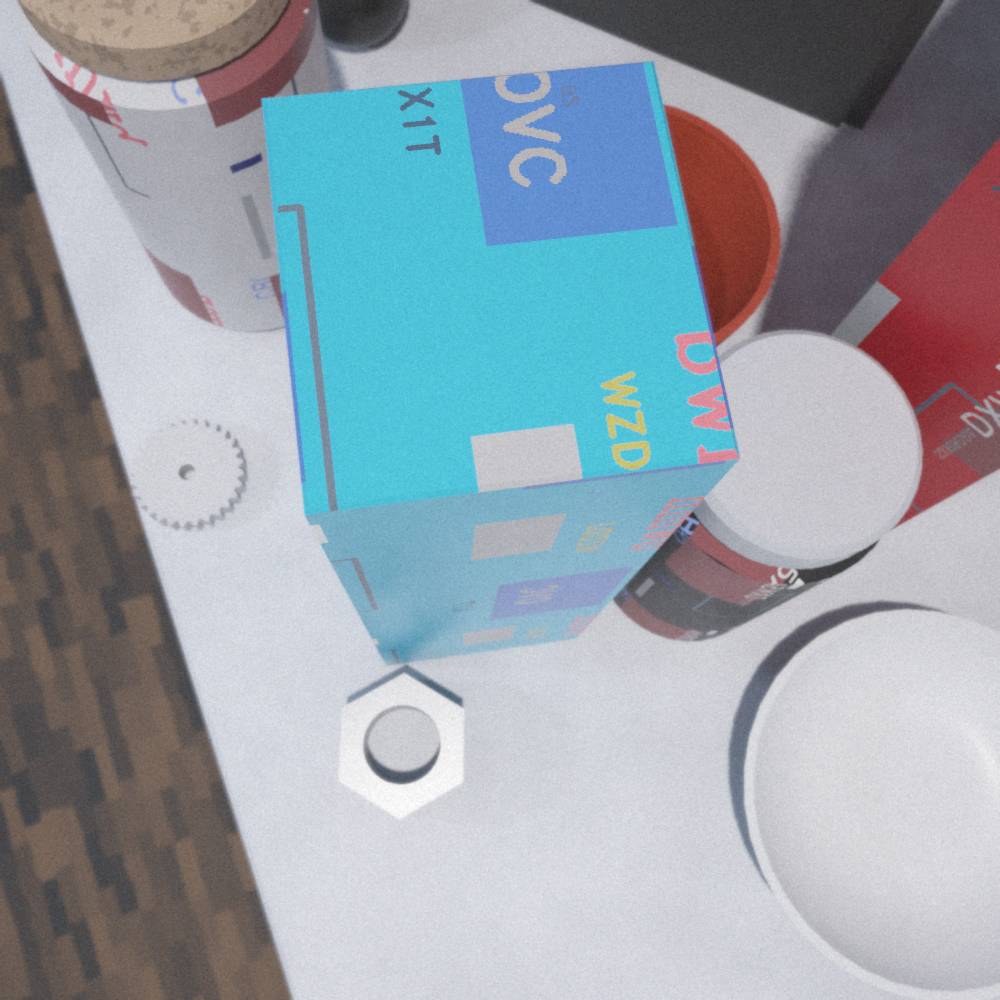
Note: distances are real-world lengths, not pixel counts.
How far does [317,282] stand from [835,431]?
5.24 inches

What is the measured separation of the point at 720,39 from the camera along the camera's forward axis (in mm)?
398

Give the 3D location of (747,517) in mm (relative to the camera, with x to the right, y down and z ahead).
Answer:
(56, 4, 231)

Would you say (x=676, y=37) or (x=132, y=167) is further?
(x=676, y=37)

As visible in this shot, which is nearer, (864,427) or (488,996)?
(864,427)

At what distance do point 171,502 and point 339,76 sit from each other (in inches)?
7.29

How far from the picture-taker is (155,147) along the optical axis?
26.4 cm

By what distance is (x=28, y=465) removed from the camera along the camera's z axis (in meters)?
1.17

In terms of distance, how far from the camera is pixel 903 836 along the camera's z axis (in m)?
0.34

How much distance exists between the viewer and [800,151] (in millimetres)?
410

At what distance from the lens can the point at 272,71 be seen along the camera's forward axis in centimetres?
25.5

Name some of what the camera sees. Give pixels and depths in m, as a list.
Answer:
- nut [363,725]: 0.323 m
- box [492,348]: 0.157 m

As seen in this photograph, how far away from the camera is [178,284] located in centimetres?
34.9

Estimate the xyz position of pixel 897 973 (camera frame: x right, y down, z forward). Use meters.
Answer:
(0.120, 0.142, 0.309)

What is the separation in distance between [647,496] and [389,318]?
5.1 cm

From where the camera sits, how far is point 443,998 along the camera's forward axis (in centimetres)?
32.3

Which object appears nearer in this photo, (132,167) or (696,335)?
(696,335)

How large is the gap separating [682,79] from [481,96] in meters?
0.28
